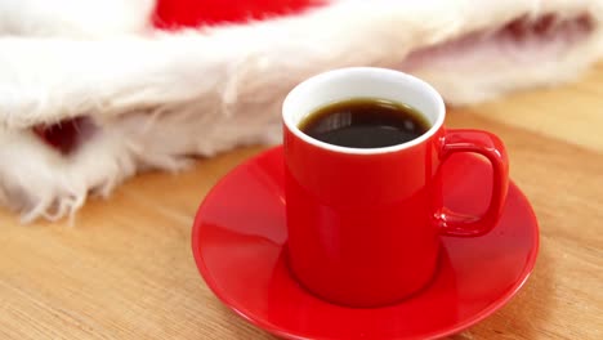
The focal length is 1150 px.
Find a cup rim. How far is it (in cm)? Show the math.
Pixel: (362, 70)
Edge pixels: (282, 110), (445, 110)
Size in the image = 445 - 282 = 163 px
Actual size: about 6.0 cm
Depth = focal length * actual size / size in the image = 1150 * 6.0 / 163 = 42.3 cm
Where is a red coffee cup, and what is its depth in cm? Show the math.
Pixel: (375, 193)
Edge pixels: (354, 304), (398, 72)
Size in the image = sqrt((398 - 354)^2 + (304 - 72)^2) = 236 px
Actual size: about 8.9 cm
Depth = focal length * actual size / size in the image = 1150 * 8.9 / 236 = 43.4 cm
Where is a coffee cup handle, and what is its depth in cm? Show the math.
Pixel: (497, 186)
Edge pixels: (472, 236), (478, 130)
Size in the image = sqrt((478 - 472)^2 + (236 - 130)^2) = 106 px
Actual size: about 4.0 cm
Depth = focal length * actual size / size in the image = 1150 * 4.0 / 106 = 43.4 cm
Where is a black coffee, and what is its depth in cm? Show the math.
Pixel: (365, 124)
Edge pixels: (299, 124), (428, 122)
Size in the image = sqrt((428 - 299)^2 + (124 - 122)^2) = 129 px
Actual size: about 5.0 cm
Depth = focal length * actual size / size in the image = 1150 * 5.0 / 129 = 44.6 cm
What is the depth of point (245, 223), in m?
0.477
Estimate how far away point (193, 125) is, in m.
0.533
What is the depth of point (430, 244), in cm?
44.3
